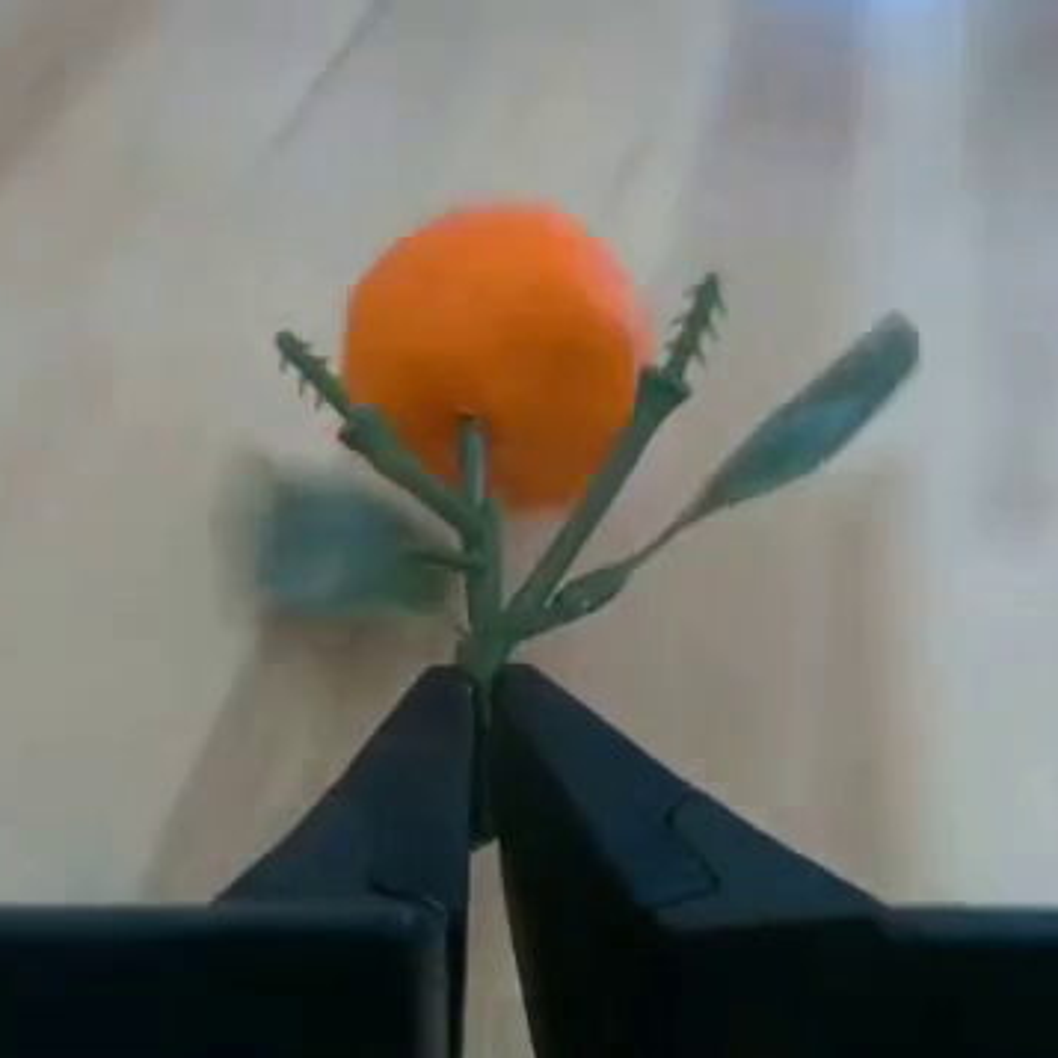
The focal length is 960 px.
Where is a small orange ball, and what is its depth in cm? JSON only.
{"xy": [499, 330], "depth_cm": 12.4}
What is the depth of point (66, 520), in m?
0.158
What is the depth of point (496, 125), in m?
0.241
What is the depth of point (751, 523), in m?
0.180
